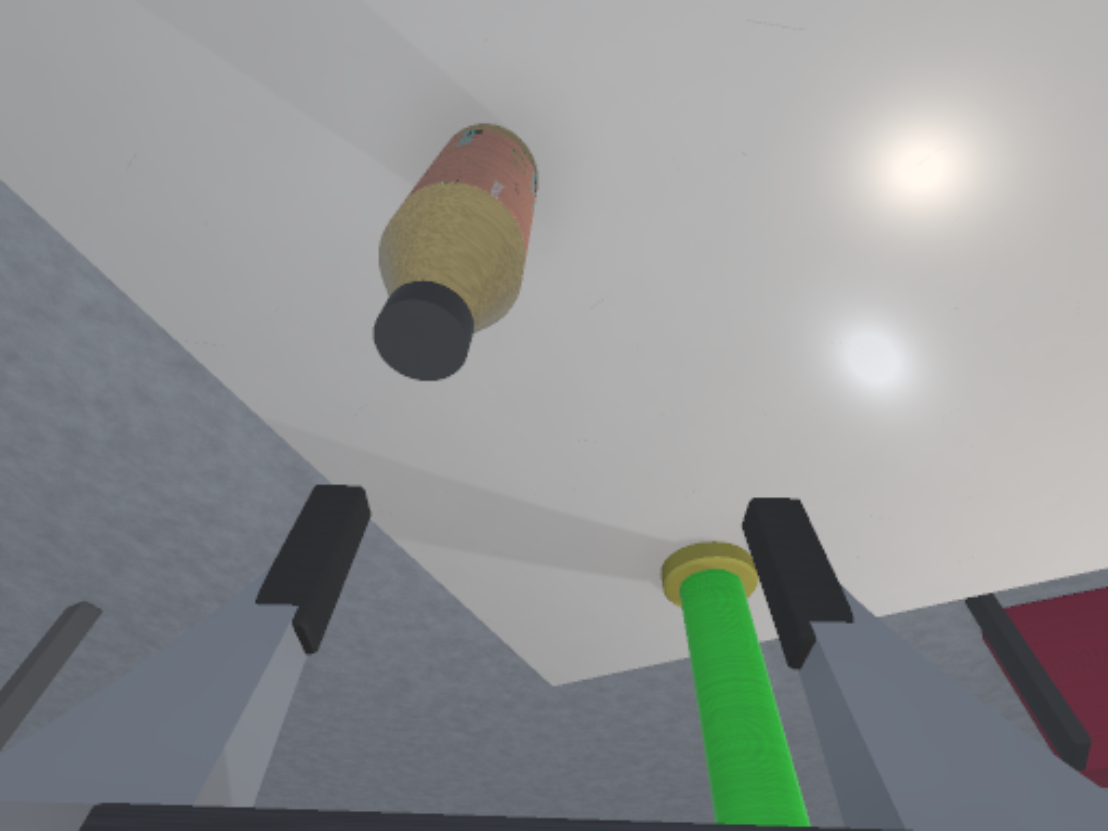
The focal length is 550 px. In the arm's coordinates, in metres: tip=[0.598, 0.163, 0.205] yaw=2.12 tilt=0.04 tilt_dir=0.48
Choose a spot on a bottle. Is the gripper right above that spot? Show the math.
Bottle: pixel (455, 252)
Going straight down, the gripper lands at: (567, 166)
Gap right in the picture ≈ -0.038 m
Gap up in the picture ≈ 0.009 m, after correcting for the viewing angle (in raw pixels, the point is below the landing spot)
Picture right, in the arm's axes = (cos(yaw), sin(yaw)) = (cos(2.12), sin(2.12)) = (-0.522, 0.853)
Picture up, in the arm's axes = (-sin(yaw), cos(yaw)) = (-0.853, -0.522)
Move = gap right × picture right + gap up × picture up = -0.038 × (-0.522, 0.853) + 0.009 × (-0.853, -0.522) = (0.012, -0.037) m
Target = tip + move = (0.598, 0.163) + (0.012, -0.037) = (0.610, 0.126) m
Length of the move = √(0.012² + (-0.037)²) = 0.039 m
Lined up (within 0.02 m)? 0.039 ≥ 0.02, so no
